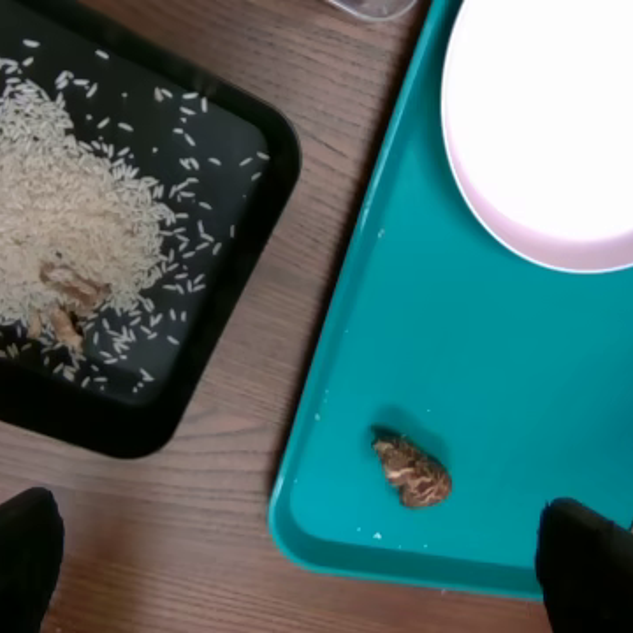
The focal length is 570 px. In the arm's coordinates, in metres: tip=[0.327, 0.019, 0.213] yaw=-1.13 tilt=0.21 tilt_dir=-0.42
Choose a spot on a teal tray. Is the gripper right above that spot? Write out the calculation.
Teal tray: at (530, 366)
Going straight down, the gripper lands at: (235, 255)
Offset right in the image: about 0.178 m
Offset up in the image: about -0.075 m
Image right, in the arm's axes = (cos(yaw), sin(yaw)) = (cos(-1.13), sin(-1.13)) = (0.427, -0.904)
Image up, in the arm's axes = (-sin(yaw), cos(yaw)) = (0.904, 0.427)
Move = offset right * image right + offset up * image up = 0.178 * (0.427, -0.904) + (-0.075) * (0.904, 0.427) = (0.008, -0.193) m
New position = tip + move = (0.327, 0.019) + (0.008, -0.193) = (0.335, -0.174) m
Length of the move = sqrt(0.008^2 + (-0.193)^2) = 0.193 m
Lined up (within 0.02 m)? 0.193 >= 0.02, so no
